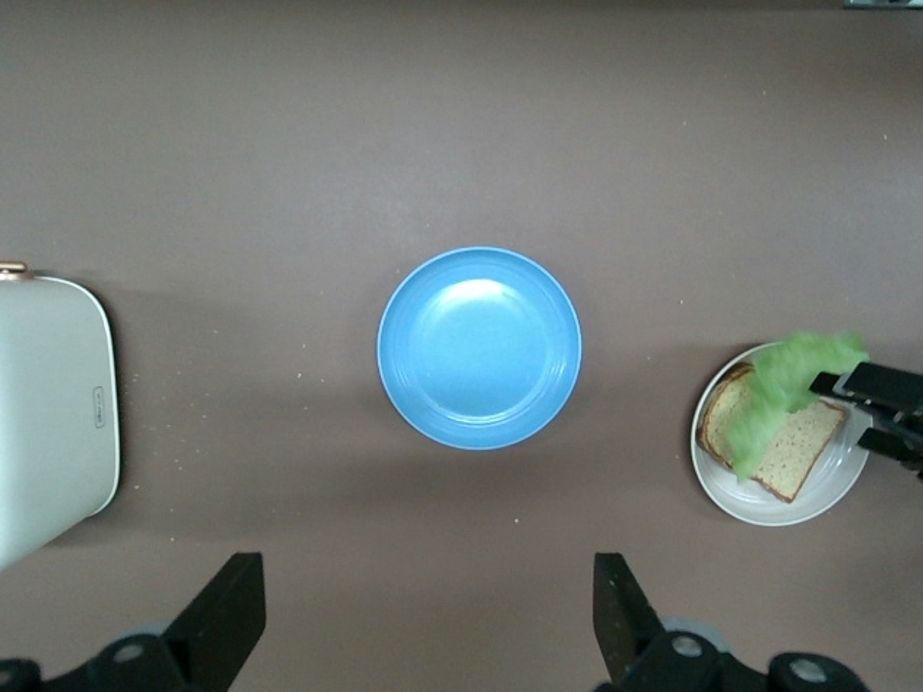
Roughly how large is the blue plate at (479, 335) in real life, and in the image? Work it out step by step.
Physical size ≈ 19.9 cm
Edge pixels: (479, 247), (479, 449)
Size in pixels = 449 − 247 = 202 px
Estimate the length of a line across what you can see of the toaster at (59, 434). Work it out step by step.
Physical size ≈ 22.2 cm
Edge pixels: (59, 278), (59, 534)
Size in pixels = 534 − 278 = 256 px
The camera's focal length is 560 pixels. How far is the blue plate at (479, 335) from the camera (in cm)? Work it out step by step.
Distance = focal length × physical size / size in pixels = 560 × 19.9 / 202 = 55.2 cm
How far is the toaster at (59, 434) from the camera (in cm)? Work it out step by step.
Distance = focal length × physical size / size in pixels = 560 × 22.2 / 256 = 48.6 cm
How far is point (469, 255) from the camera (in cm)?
53.9
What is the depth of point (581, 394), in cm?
58.1
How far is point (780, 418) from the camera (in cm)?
54.4
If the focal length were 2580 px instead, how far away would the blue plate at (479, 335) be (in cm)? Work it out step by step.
Distance = focal length × physical size / size in pixels = 2580 × 19.9 / 202 = 254.2 cm
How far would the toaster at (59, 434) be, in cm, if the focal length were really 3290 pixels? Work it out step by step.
Distance = focal length × physical size / size in pixels = 3290 × 22.2 / 256 = 285.3 cm
